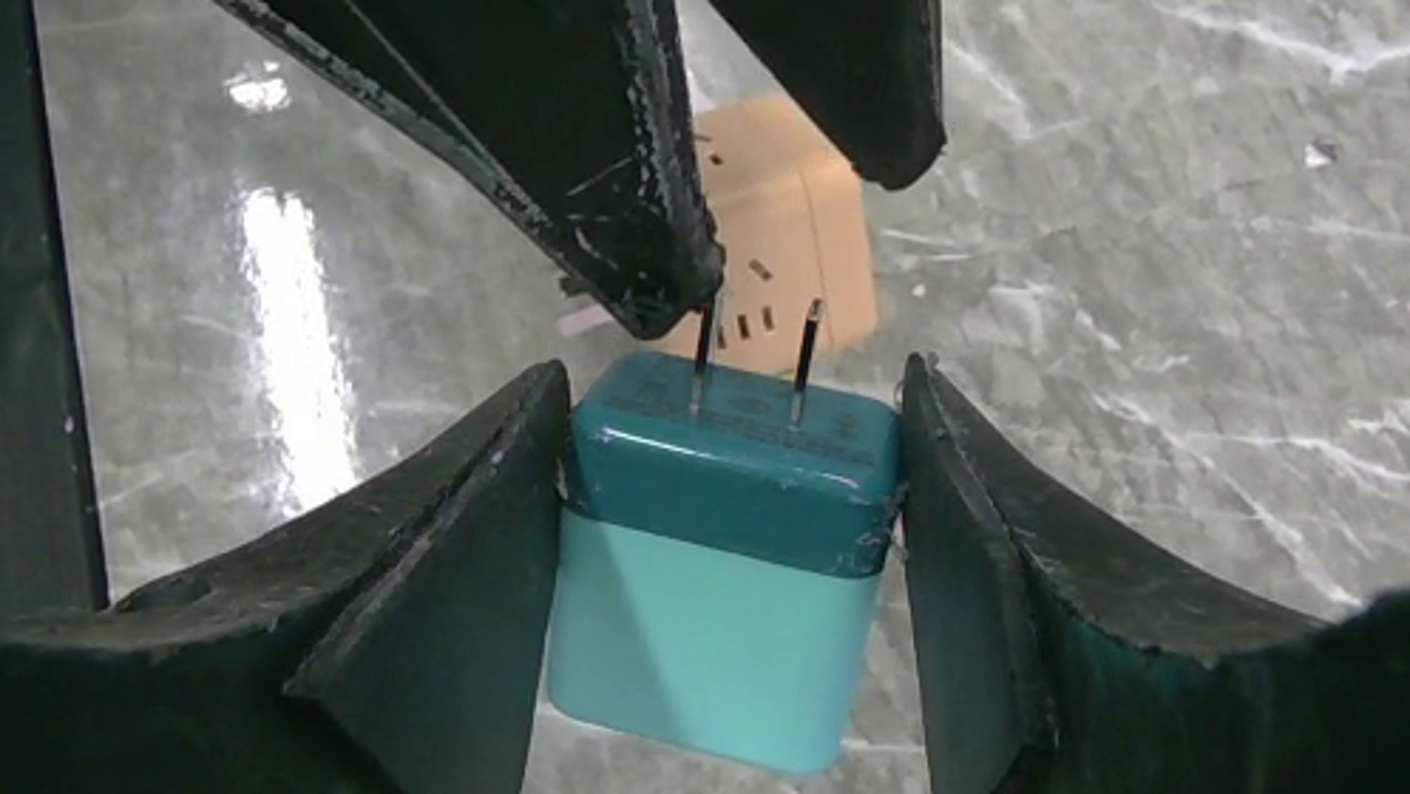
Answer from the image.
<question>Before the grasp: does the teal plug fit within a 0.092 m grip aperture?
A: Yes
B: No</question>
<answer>A</answer>
